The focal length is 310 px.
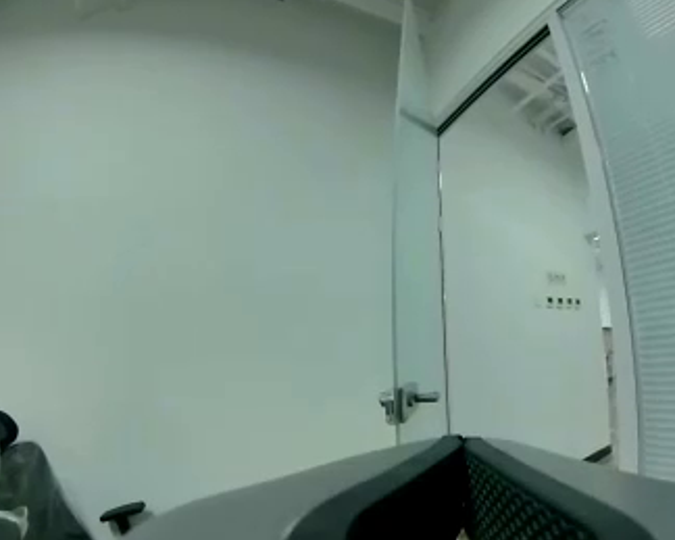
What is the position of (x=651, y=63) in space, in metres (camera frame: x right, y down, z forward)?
(0.740, -0.587, 0.467)

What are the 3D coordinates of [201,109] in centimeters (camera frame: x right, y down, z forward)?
(-71.9, -78.5, 157.5)

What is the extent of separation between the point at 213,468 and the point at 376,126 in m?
1.907

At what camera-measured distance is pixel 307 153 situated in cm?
167.8

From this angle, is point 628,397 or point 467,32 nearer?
point 628,397

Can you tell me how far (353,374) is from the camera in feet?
4.782

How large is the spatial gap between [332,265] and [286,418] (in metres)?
0.721

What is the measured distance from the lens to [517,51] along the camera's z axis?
3.283 ft

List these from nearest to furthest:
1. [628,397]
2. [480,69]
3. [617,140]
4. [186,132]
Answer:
1. [628,397]
2. [617,140]
3. [480,69]
4. [186,132]

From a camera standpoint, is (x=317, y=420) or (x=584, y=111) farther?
(x=317, y=420)

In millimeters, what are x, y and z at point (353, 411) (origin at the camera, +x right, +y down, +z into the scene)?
(44, 655, 1414)

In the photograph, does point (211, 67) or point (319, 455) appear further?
point (211, 67)

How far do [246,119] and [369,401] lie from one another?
1520 mm

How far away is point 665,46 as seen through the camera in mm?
421

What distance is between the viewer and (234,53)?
1.701 meters

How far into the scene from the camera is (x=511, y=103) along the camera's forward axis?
7.548 feet

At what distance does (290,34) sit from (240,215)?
1247 mm

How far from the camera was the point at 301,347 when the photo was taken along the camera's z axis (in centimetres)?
144.0

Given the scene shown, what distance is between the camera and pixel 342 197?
1.670 metres

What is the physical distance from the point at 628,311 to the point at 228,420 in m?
1.466

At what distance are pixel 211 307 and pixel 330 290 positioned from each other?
1.717ft

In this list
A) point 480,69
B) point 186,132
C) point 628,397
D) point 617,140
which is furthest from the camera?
point 186,132

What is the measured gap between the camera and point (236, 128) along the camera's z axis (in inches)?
63.32
